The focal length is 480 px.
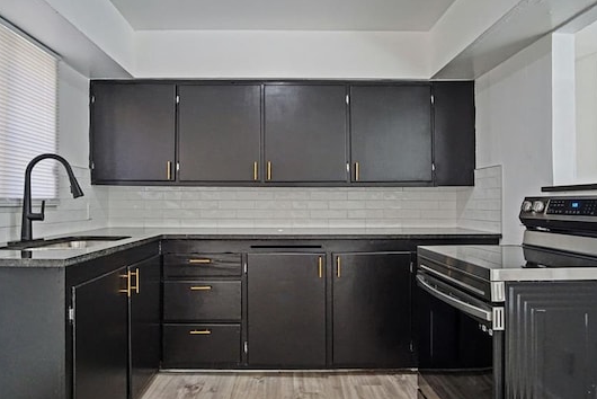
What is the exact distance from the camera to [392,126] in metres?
3.59

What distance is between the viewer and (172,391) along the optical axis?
9.52ft

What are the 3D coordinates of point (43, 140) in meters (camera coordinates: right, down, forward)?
(-1.52, -0.35, 2.84)

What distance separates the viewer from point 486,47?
2.89m

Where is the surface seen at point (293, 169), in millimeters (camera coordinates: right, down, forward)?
(-38, -218, 3537)

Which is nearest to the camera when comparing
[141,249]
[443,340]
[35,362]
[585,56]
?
[35,362]

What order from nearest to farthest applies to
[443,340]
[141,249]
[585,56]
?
[443,340], [141,249], [585,56]

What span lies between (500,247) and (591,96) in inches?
67.3

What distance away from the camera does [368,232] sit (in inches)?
129

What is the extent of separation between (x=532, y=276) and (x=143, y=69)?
298 cm

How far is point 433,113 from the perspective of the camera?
143 inches

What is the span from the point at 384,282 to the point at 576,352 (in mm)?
1628

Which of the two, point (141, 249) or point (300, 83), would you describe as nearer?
point (141, 249)

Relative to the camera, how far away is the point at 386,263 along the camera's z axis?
10.6 feet

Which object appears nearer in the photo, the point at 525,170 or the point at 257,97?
the point at 525,170

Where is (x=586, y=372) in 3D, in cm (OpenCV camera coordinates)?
(96, 58, 163)

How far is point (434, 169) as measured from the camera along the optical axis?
3.61m

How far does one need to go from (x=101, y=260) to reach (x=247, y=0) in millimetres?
1864

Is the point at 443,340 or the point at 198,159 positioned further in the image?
the point at 198,159

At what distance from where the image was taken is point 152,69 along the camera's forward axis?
3547 millimetres

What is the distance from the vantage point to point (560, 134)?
2599 mm

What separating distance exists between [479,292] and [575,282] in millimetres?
299

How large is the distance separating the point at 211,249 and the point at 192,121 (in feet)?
3.23
